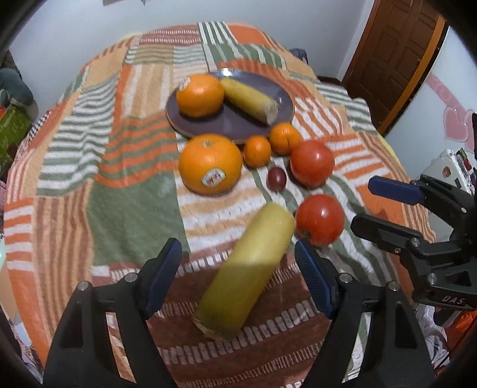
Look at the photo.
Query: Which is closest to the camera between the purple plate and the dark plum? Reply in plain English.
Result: It's the dark plum.
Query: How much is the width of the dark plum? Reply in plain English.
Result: I'd put it at 0.8 inches.
